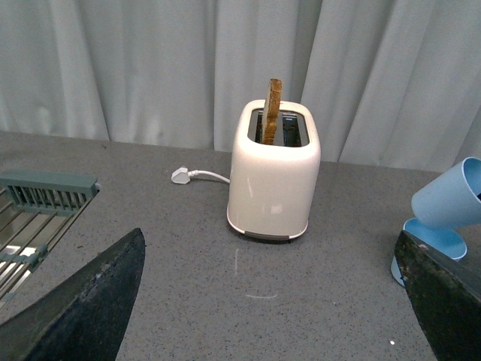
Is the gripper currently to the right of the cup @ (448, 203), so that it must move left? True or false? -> False.
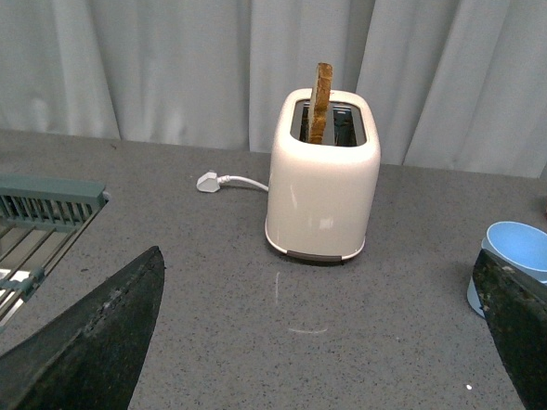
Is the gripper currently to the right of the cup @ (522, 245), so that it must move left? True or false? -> False.
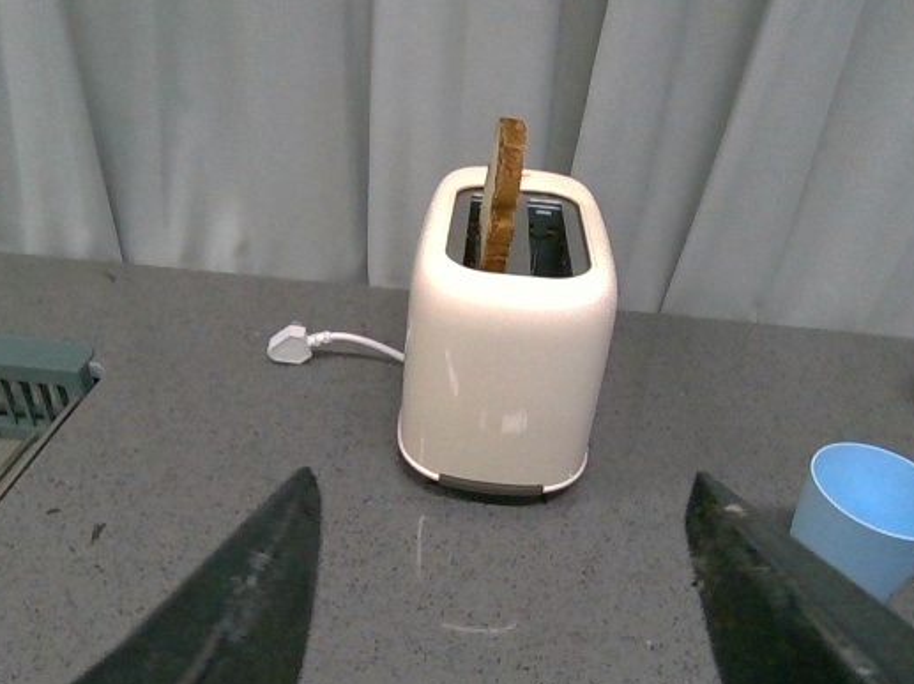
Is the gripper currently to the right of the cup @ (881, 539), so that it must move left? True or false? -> False.
